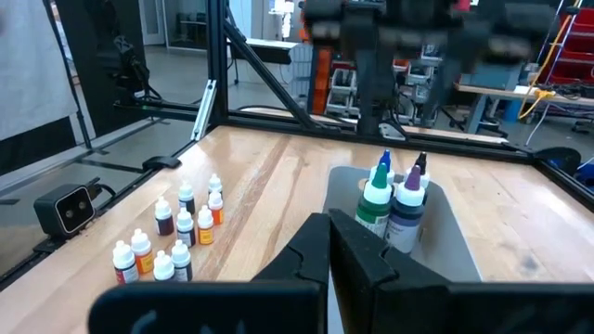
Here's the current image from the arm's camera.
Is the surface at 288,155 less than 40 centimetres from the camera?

no

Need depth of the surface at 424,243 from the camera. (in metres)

0.363 metres

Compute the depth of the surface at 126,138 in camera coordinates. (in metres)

2.667 metres

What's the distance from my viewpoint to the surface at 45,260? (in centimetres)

31.5 centimetres

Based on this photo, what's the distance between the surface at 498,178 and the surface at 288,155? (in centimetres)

41.4 centimetres

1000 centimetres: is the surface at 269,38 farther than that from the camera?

no

